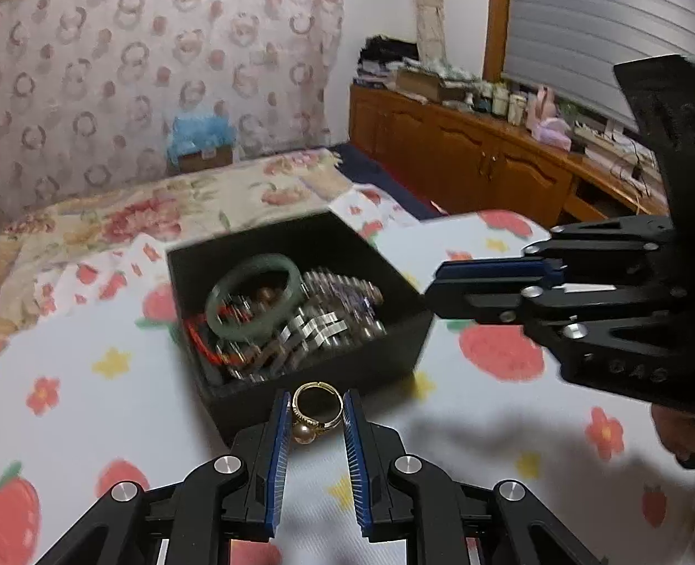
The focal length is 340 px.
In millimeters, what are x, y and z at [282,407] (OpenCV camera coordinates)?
(-21, 40, 103)

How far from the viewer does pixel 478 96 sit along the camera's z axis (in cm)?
154.5

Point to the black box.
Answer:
(263,402)

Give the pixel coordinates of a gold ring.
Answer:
(316, 413)

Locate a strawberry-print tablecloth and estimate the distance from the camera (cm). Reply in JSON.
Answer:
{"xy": [485, 437], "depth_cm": 18.3}

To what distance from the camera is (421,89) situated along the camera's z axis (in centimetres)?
154.8

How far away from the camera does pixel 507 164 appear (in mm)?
1273

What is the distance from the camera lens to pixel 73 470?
0.429 ft

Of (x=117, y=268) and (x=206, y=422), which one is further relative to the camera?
(x=117, y=268)

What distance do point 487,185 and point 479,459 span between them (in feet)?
4.752

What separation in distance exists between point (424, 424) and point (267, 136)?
2058 mm

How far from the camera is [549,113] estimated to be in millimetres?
1214

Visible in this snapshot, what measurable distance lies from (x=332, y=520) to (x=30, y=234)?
49.21 inches

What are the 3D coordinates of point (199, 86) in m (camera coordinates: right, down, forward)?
(-0.793, -1.132, 1.564)

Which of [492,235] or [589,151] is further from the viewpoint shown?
[589,151]

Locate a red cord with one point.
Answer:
(199, 340)

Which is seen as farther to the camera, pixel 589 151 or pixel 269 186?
pixel 589 151

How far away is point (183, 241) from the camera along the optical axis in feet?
2.702

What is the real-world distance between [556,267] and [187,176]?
128.3 cm

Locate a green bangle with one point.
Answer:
(255, 298)

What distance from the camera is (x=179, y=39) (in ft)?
4.356

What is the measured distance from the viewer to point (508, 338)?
0.250 metres
